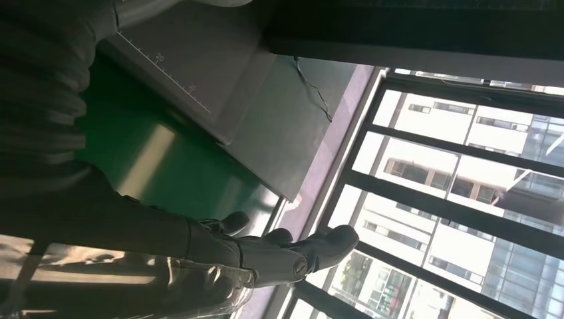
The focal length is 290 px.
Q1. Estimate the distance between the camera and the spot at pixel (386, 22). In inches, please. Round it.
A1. 11 inches

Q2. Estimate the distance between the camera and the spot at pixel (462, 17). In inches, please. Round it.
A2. 10 inches

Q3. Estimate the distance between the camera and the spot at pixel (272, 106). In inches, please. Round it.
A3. 19 inches

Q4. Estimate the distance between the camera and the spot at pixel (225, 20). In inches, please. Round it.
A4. 12 inches

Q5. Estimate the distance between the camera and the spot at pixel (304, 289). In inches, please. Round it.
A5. 74 inches

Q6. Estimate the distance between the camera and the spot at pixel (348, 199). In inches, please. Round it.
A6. 82 inches

